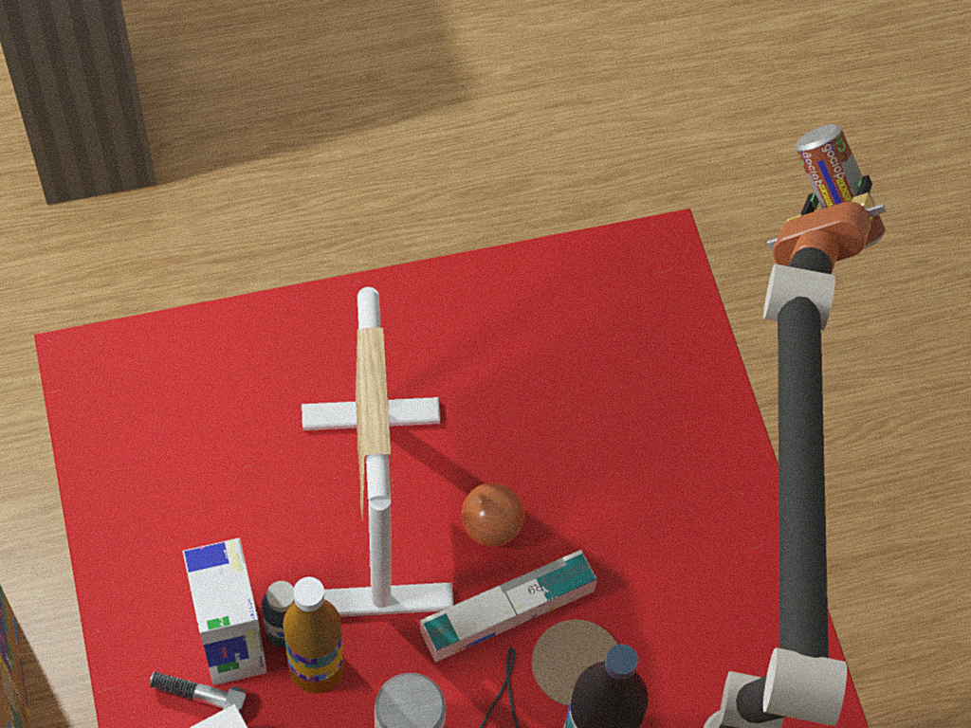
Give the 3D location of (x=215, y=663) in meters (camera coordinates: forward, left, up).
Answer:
(2.128, 0.287, -0.318)

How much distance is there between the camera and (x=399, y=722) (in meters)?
2.064

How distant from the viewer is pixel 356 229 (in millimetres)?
3482

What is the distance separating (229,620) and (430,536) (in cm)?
31.4

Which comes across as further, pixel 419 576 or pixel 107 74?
pixel 107 74

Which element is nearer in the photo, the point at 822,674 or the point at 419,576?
the point at 822,674

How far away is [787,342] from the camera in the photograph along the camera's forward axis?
1.896 meters

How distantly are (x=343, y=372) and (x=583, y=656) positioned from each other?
1.468ft

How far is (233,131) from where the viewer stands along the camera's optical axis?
140.42 inches

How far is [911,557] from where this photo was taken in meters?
3.238

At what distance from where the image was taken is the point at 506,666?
86.96 inches

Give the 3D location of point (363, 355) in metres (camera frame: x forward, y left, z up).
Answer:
(2.049, 0.125, 0.008)

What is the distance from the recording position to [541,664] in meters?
2.211

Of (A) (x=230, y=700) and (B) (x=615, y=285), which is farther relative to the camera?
(B) (x=615, y=285)

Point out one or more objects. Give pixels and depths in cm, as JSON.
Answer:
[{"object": "bottle", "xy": [610, 693], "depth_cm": 195.1}, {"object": "ball", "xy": [492, 514], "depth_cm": 222.2}]

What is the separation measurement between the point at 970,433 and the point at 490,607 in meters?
1.407

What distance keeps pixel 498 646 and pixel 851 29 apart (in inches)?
74.55

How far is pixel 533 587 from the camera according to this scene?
2.217 metres
